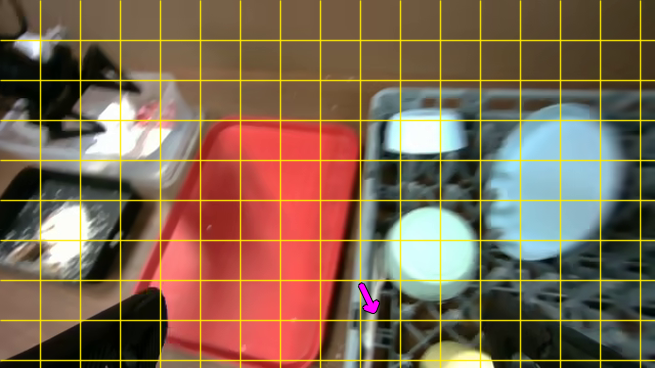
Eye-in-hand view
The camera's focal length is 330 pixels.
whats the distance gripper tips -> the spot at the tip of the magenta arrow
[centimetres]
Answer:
33.5
